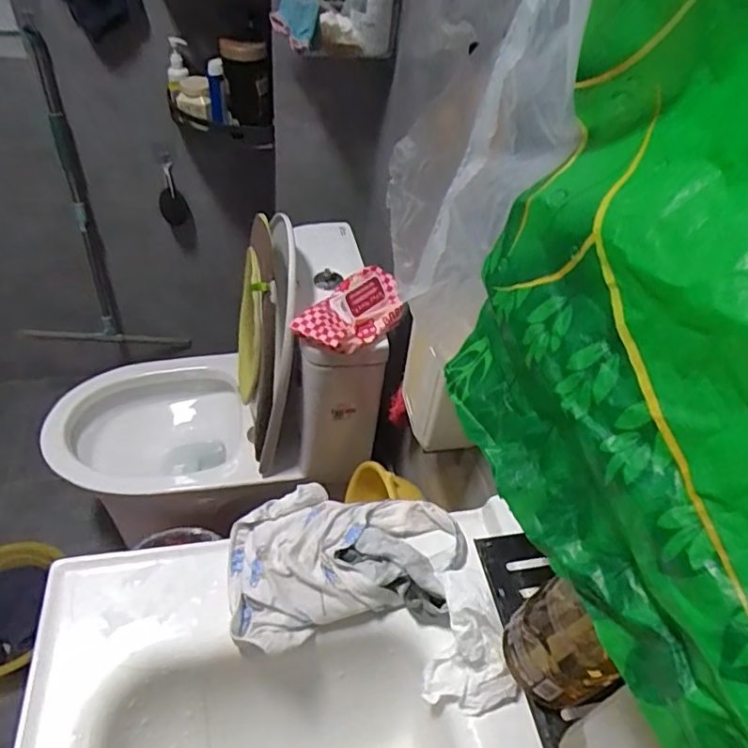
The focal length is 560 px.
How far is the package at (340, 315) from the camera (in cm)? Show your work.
Endpoints: (306, 342), (392, 276)
Physical span ≈ 18.1 cm
Span in pixels = sqrt((392 - 306)^2 + (342 - 276)^2) = 108 px
Depth = focal length * physical span / span in pixels = 560 * 18.1 / 108 = 93.9 cm
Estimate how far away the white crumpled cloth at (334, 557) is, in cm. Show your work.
Endpoints: (228, 578), (465, 538)
Physical span ≈ 25.5 cm
Span in pixels = sqrt((465 - 228)^2 + (578 - 538)^2) = 240 px
Depth = focal length * physical span / span in pixels = 560 * 25.5 / 240 = 59.5 cm
